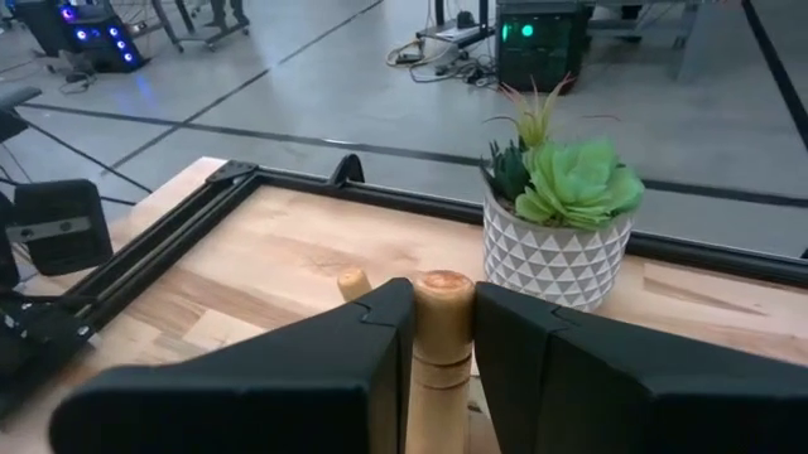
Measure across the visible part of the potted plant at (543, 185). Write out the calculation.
True span ≈ 12.9 cm
Edges: (481, 167), (633, 213)
Span in pixels = sqrt((633 - 481)^2 + (213 - 167)^2) = 159 px
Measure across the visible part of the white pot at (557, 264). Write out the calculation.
True span ≈ 11.8 cm
Edges: (485, 237), (619, 265)
Span in pixels = sqrt((619 - 485)^2 + (265 - 237)^2) = 137 px
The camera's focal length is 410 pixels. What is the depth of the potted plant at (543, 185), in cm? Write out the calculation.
Depth = focal length * true span / span in pixels = 410 * 12.9 / 159 = 33.3 cm
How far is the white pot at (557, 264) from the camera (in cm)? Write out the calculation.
Depth = focal length * true span / span in pixels = 410 * 11.8 / 137 = 35.3 cm
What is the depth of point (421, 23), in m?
3.986
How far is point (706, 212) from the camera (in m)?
1.670
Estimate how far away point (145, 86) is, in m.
3.647
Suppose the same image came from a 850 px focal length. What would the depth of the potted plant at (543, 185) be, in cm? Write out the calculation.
Depth = focal length * true span / span in pixels = 850 * 12.9 / 159 = 69.0 cm
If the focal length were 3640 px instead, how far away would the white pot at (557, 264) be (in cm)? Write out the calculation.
Depth = focal length * true span / span in pixels = 3640 * 11.8 / 137 = 313.5 cm
